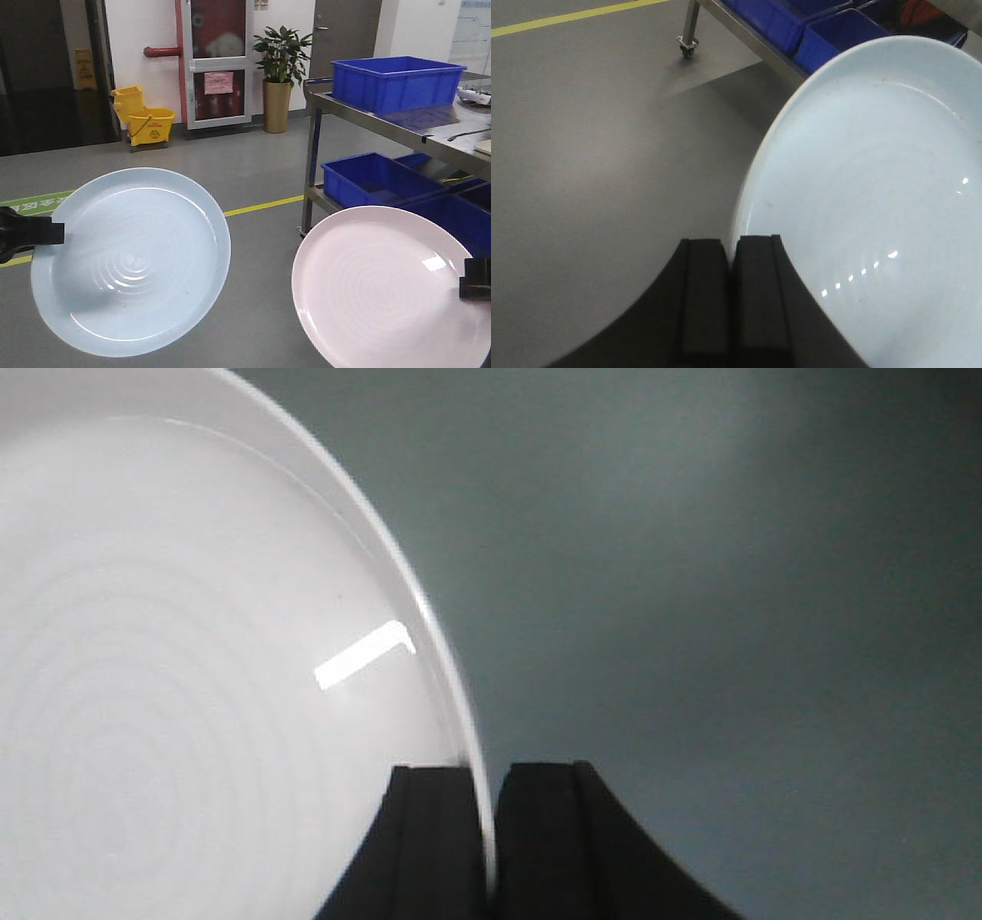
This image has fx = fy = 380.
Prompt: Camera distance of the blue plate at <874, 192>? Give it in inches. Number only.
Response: 6.5

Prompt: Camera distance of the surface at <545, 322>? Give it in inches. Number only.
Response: 41.1

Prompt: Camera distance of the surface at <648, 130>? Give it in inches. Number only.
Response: 61.9

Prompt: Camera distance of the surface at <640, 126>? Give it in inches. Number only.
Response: 62.0

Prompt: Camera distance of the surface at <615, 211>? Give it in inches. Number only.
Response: 51.4

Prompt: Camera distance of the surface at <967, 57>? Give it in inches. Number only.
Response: 6.8

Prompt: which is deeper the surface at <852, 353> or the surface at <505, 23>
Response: surface at <505, 23>

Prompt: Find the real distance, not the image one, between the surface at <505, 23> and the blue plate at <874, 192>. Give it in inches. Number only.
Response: 79.1

